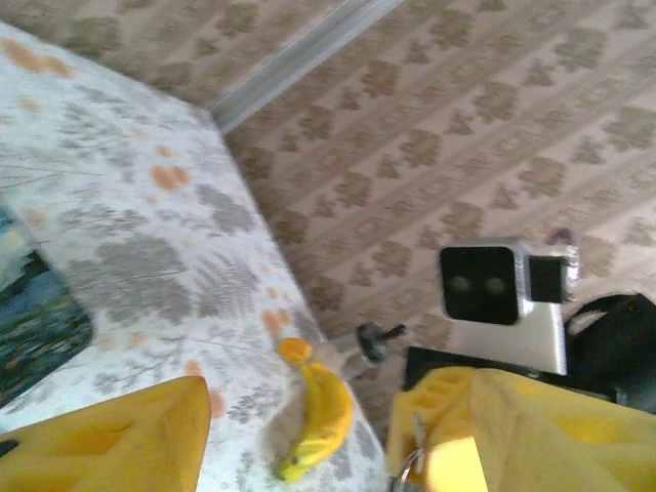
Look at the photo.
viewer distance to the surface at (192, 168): 0.586 m.
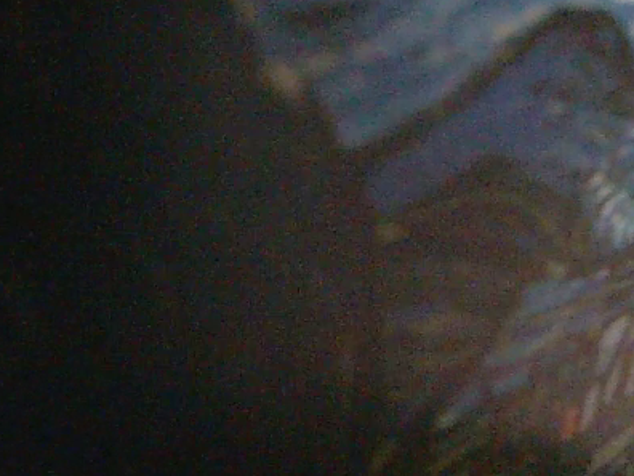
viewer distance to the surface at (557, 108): 0.045 m.
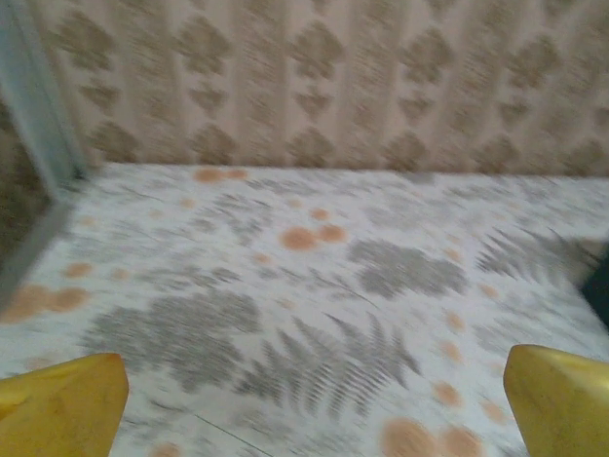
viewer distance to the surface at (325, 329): 0.353 m.
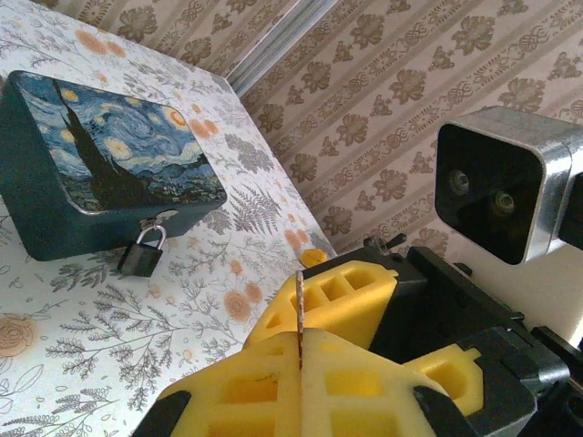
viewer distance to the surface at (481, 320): 0.131 m.
